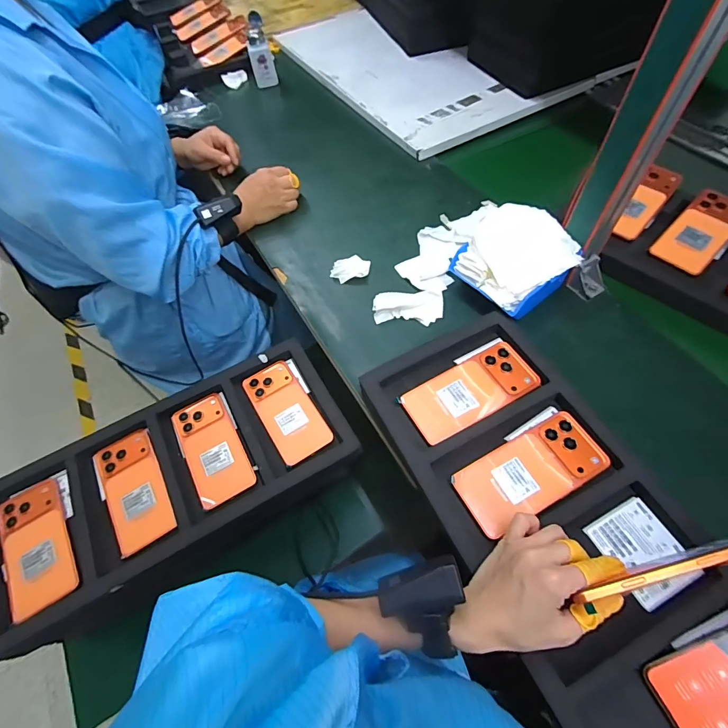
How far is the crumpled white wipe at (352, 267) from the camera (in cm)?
63.6
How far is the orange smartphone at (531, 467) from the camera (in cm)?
43.9
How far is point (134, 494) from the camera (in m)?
0.543
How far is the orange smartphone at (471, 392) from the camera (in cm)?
49.6
